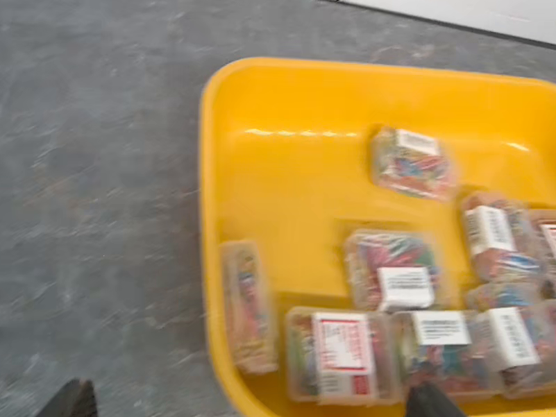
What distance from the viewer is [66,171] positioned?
35.2 centimetres

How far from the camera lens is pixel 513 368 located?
1.105 feet

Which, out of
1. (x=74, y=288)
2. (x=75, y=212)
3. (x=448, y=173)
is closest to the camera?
(x=74, y=288)

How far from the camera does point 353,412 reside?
30.3 centimetres

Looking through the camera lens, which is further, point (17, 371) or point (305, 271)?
point (305, 271)

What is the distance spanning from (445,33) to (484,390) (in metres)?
0.382

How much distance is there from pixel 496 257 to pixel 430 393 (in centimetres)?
31.6

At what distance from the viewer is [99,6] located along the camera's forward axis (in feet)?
1.442

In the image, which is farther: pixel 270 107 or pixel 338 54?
pixel 338 54

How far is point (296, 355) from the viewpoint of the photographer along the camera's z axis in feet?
1.013

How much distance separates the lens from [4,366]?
28.8 centimetres

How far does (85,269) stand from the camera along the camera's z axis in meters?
0.324

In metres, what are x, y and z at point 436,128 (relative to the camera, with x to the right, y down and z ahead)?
(0.147, -0.072, 0.439)

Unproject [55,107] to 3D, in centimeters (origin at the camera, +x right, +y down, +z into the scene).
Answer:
(-18.9, -8.1, 37.6)

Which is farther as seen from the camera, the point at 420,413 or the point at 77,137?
the point at 77,137

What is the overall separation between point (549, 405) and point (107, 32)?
452 millimetres

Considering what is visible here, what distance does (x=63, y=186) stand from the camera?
1.137ft

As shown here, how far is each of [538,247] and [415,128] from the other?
0.436 feet

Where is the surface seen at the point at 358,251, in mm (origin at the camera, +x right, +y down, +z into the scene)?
(58, 27, 355)

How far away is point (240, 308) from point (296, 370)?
0.171 feet

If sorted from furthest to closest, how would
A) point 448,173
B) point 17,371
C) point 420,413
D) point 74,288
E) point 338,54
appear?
point 338,54, point 448,173, point 74,288, point 17,371, point 420,413

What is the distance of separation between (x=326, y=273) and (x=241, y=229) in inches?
2.76

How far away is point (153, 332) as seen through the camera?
1.044 feet
